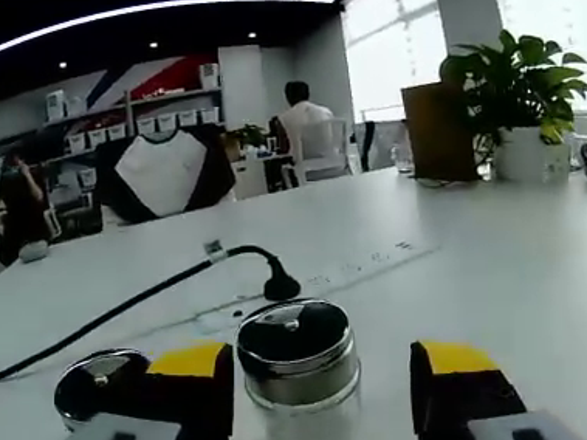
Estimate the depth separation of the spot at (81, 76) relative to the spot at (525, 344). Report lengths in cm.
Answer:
Around 384.5cm deeper.
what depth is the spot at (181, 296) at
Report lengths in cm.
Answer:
It's 35.3cm away.
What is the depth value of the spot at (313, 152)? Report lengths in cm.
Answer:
Somewhere near 249.5cm.
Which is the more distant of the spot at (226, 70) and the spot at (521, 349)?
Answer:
My answer is the spot at (226, 70).
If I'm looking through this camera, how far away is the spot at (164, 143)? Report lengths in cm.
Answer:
It's roughly 104.7cm from the lens.
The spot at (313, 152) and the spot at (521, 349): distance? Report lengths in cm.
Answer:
The distance is about 240.4cm.
